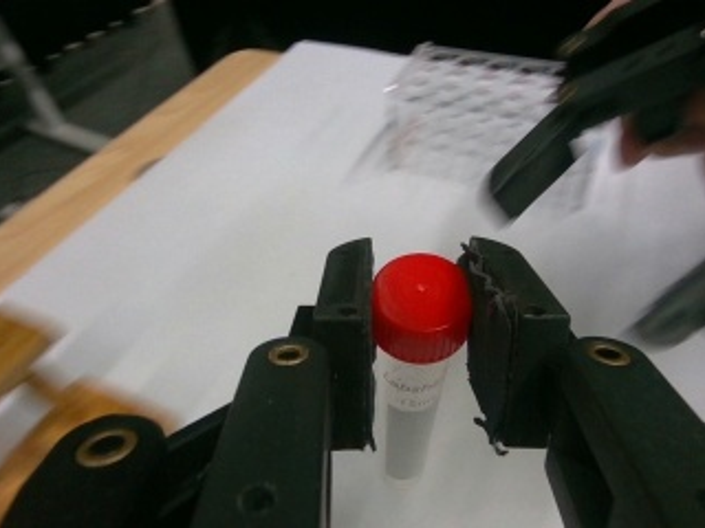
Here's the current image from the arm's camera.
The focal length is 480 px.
what depth is the point at (391, 254) at
Answer:
about 33.8 cm
How much extra distance from the camera does the point at (34, 29) have compared with the point at (688, 227)?
Answer:
about 157.4 cm
Please report the distance between the lens and the point at (454, 128).
Answer:
about 37.1 cm
Tell me how much more distant the point at (454, 97) is than the point at (617, 269).
Answer:
about 4.8 cm
